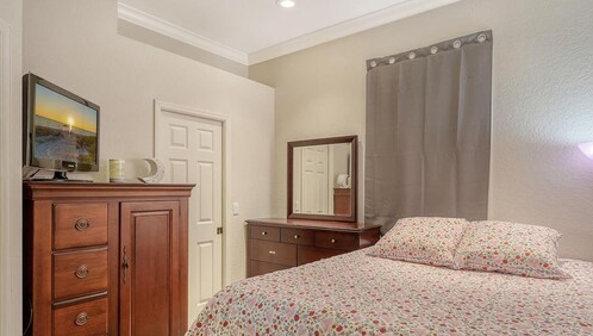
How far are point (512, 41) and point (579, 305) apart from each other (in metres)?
2.08

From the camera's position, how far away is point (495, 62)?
9.50ft

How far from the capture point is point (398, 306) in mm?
1489

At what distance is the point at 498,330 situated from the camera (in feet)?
4.06

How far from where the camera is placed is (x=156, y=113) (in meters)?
3.15

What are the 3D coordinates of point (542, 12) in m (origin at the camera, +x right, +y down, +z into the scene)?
(1.79, -1.12, 2.71)

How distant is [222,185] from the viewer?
379 cm

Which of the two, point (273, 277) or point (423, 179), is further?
point (423, 179)

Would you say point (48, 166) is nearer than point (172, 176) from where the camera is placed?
Yes

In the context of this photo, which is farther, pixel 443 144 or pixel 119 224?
pixel 443 144

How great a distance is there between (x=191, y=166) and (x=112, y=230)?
131 cm

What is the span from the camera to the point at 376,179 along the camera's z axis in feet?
11.3

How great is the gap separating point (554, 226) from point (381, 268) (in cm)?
136

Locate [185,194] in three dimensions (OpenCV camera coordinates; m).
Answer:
(-0.83, 0.20, 2.73)

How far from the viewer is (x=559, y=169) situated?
2573mm

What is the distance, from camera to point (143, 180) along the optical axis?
9.17ft

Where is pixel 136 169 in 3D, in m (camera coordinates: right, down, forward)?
(-1.31, 0.02, 2.99)

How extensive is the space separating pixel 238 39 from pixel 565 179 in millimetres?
3286

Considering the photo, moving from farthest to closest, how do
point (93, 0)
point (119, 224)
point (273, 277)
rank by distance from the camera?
point (93, 0), point (119, 224), point (273, 277)

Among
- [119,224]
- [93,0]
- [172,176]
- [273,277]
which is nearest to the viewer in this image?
[273,277]

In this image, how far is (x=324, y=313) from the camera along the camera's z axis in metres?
1.42

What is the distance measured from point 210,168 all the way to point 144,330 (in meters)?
1.69

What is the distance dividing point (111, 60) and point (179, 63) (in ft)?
2.04
